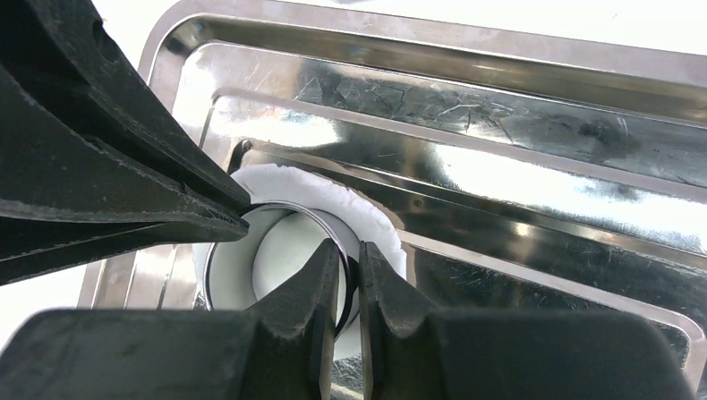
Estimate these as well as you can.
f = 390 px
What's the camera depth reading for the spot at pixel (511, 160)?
approx. 153 mm
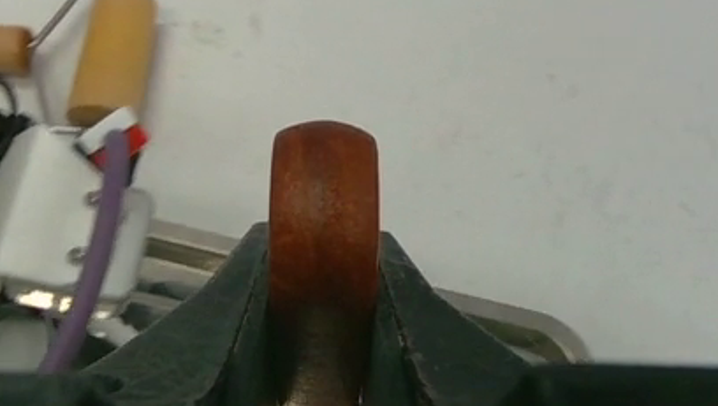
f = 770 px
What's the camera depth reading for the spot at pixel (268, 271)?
approx. 113 mm
